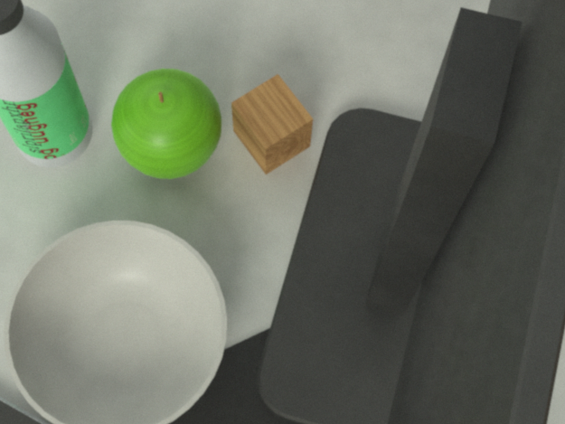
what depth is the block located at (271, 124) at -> approx. 25.4 inches
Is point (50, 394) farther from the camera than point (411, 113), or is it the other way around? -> point (411, 113)
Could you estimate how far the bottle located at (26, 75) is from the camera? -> approx. 22.3 inches
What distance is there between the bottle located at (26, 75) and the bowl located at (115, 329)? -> approx. 6.9 inches
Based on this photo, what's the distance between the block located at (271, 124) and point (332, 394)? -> approx. 6.9 inches
